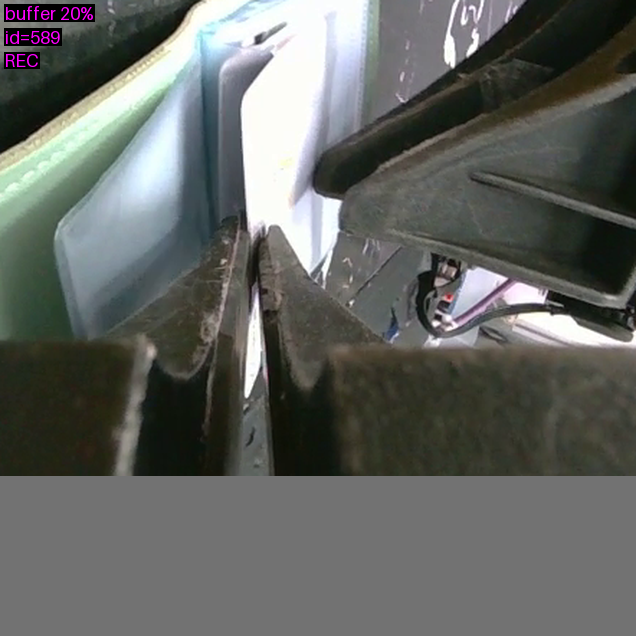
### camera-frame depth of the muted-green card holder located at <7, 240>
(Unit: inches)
3.8 inches

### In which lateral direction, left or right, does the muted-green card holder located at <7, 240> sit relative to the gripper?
Left

